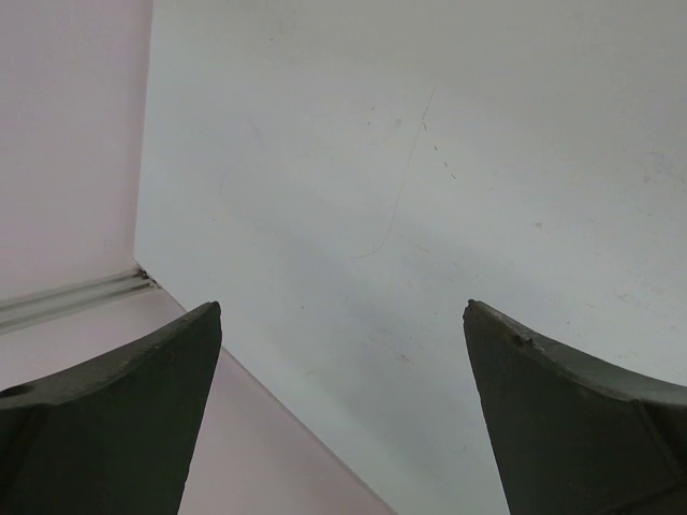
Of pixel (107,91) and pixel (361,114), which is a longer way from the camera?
pixel (107,91)
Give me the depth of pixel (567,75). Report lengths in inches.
10.3
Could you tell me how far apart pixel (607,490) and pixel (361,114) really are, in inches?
13.1
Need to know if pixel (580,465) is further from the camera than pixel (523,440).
no
